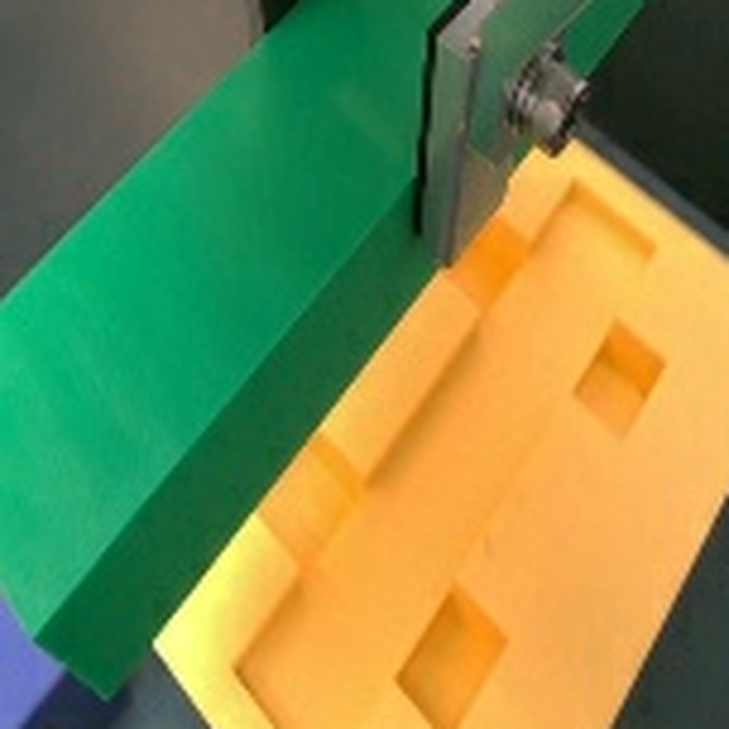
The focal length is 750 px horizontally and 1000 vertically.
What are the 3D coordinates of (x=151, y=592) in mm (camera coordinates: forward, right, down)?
(116, -33, 26)

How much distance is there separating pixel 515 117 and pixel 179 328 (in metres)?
0.06

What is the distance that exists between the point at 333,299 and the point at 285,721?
0.17 metres

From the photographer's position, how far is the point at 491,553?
10.29 inches

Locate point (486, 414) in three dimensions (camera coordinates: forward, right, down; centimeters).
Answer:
(29.2, 4.7, 1.4)

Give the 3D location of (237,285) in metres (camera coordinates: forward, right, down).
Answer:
(0.116, -0.020, -0.009)

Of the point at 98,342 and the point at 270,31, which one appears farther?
the point at 270,31

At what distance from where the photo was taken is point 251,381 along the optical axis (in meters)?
0.11

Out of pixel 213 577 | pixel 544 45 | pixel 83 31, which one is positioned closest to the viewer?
pixel 544 45

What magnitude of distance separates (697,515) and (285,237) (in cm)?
20.4

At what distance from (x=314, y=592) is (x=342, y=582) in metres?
0.01

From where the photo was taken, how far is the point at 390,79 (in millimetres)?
131

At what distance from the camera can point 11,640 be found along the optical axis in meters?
0.23

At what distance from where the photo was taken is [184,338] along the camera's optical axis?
0.367 ft

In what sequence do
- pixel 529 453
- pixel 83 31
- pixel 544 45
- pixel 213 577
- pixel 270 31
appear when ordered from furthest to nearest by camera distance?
pixel 83 31, pixel 529 453, pixel 213 577, pixel 270 31, pixel 544 45

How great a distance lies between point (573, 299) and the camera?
0.31 metres

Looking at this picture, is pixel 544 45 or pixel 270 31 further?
pixel 270 31

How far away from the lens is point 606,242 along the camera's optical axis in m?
0.32

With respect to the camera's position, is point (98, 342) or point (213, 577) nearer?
point (98, 342)

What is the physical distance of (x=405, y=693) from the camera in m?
0.27

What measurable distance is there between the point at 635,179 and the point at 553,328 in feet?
0.39

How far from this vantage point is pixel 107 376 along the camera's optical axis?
109mm

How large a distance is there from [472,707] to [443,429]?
0.08 m
